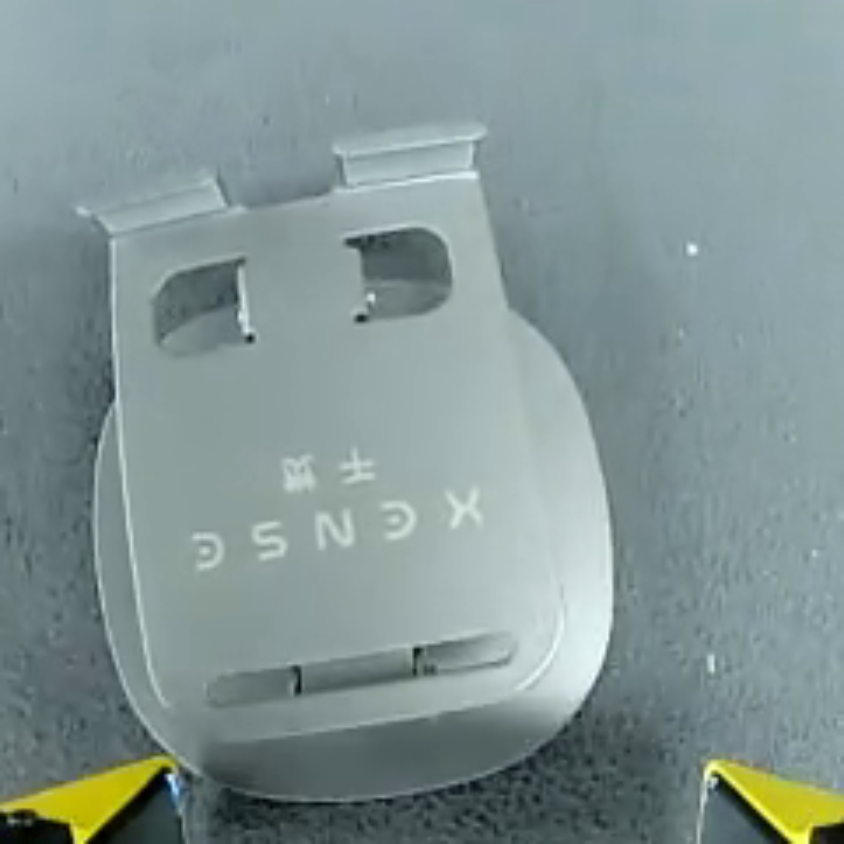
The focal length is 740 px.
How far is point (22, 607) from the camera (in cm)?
11.0
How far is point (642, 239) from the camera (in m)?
0.120
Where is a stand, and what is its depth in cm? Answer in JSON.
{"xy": [348, 530], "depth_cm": 9.7}
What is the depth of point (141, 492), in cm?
9.7
